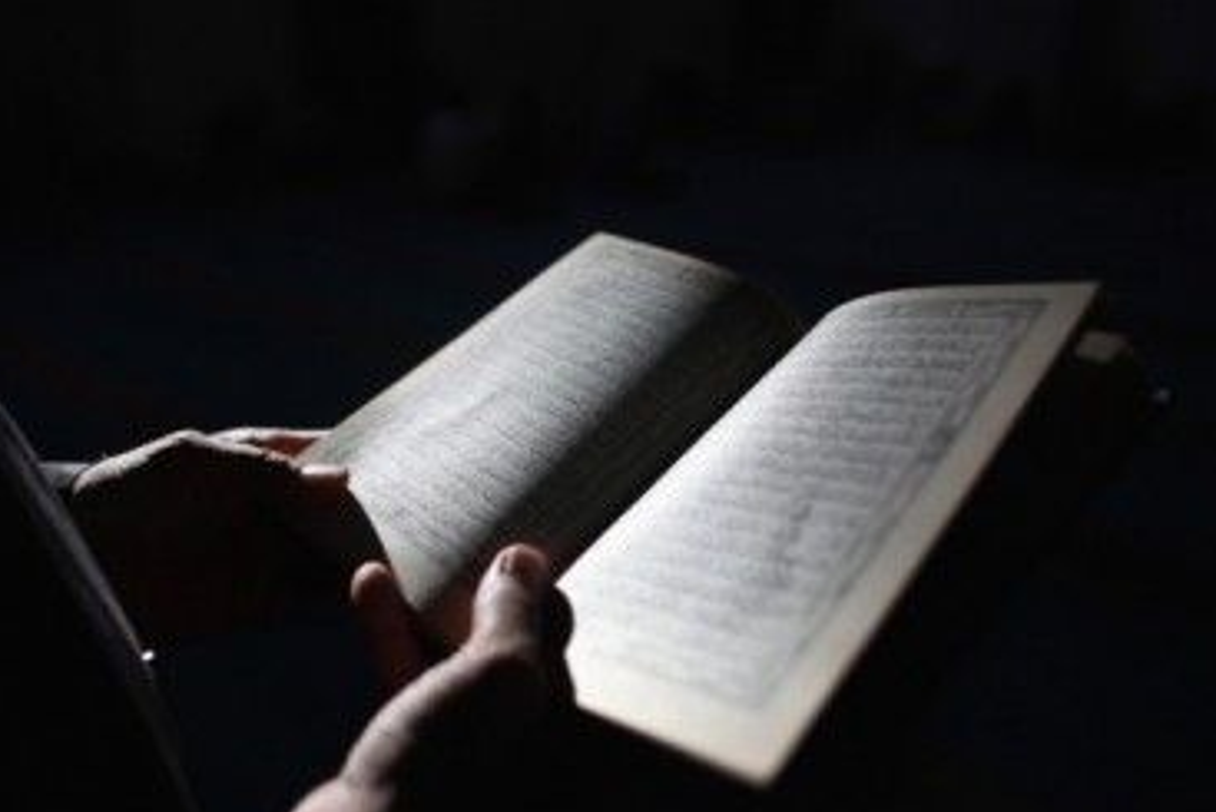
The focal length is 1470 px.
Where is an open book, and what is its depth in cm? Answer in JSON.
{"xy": [700, 475], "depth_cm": 48.0}
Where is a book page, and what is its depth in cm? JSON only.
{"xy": [803, 518], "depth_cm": 42.5}
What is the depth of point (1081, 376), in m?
0.452
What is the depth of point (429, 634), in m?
0.476
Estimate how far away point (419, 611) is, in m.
0.478
